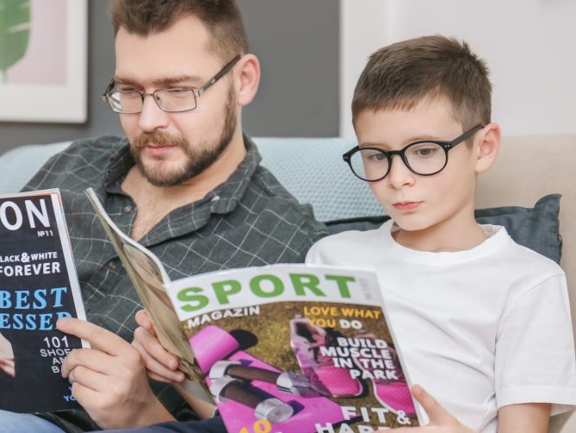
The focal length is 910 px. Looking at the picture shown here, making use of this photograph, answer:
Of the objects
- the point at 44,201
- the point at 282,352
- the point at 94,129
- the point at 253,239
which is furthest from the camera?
the point at 94,129

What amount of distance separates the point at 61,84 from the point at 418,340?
2062 millimetres

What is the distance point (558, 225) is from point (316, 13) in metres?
2.13

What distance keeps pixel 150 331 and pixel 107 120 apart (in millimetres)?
1925

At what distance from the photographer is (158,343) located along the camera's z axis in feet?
4.09

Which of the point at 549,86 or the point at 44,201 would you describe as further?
the point at 549,86

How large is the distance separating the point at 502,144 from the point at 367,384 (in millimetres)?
755

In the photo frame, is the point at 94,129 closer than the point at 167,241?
No

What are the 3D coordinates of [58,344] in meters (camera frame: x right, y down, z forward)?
(-0.32, 0.18, 1.25)

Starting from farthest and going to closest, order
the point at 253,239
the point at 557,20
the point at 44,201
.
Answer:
the point at 557,20 → the point at 253,239 → the point at 44,201

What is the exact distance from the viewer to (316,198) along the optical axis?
72.5 inches

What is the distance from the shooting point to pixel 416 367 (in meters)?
1.25

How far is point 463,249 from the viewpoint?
1.33 meters

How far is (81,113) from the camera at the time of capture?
3025mm

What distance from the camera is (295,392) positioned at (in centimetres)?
104

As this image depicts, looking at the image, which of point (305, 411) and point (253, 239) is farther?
point (253, 239)

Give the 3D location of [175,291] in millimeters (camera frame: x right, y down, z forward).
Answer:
(-123, 81, 988)

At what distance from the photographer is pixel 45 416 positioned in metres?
1.36

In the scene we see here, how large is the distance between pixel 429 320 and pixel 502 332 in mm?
97

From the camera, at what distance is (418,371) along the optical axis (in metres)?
1.25

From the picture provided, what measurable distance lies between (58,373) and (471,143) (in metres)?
0.67

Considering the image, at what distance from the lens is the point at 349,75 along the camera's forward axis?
3.36 metres

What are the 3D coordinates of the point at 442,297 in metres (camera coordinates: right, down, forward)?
(0.21, 0.11, 1.27)
